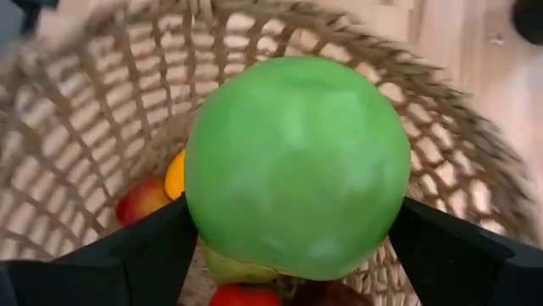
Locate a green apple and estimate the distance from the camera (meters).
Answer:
(296,166), 0.073 meters

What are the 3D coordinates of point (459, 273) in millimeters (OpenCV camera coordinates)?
(49, 31, 70)

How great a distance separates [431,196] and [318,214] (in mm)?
178

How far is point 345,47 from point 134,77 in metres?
0.16

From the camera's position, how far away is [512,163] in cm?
13.6

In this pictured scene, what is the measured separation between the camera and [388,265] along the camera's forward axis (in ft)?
0.94

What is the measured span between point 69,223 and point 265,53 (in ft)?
0.74

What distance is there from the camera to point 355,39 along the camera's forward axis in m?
0.15

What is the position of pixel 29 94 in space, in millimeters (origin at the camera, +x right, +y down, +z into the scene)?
(-131, -32, 149)

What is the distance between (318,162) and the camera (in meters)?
0.07

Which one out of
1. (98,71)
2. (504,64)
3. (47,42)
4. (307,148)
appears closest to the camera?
(307,148)

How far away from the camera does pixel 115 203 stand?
10.93 inches

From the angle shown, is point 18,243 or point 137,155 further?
point 137,155

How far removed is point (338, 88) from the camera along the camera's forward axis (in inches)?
3.14

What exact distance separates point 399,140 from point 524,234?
0.11 meters

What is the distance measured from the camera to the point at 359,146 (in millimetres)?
75

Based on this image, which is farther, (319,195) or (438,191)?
(438,191)

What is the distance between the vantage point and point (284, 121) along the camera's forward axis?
7.4 centimetres
